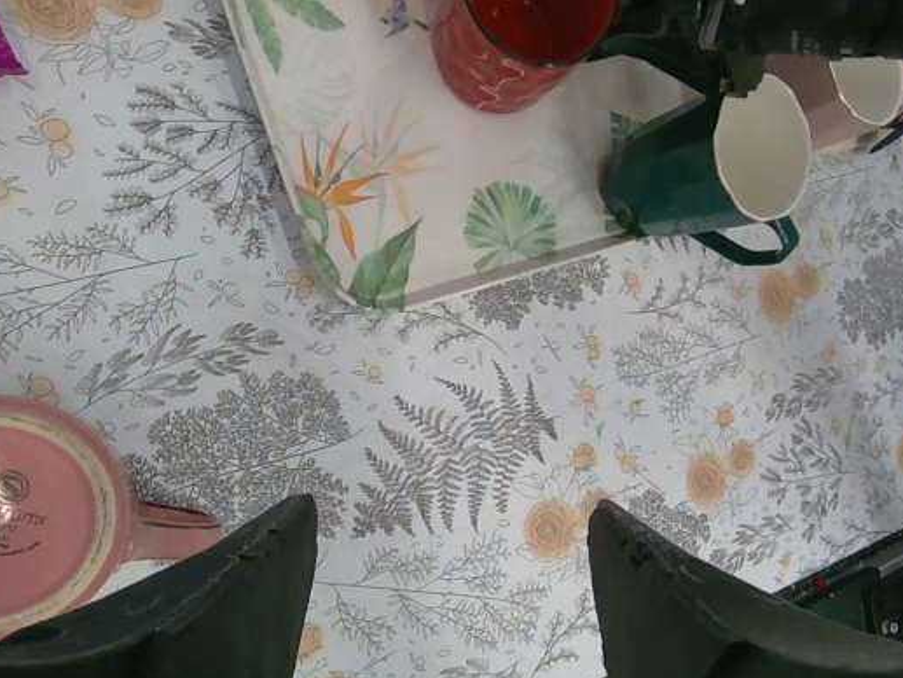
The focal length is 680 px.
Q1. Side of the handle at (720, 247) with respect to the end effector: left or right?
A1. right

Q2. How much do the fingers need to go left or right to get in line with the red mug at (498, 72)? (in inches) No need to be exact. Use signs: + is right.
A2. 1

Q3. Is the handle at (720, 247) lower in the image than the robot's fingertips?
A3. no

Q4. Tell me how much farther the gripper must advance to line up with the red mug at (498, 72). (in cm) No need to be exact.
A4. 33

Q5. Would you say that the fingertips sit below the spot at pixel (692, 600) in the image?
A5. no

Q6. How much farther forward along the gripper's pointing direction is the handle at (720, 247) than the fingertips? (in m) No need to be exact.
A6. 0.35

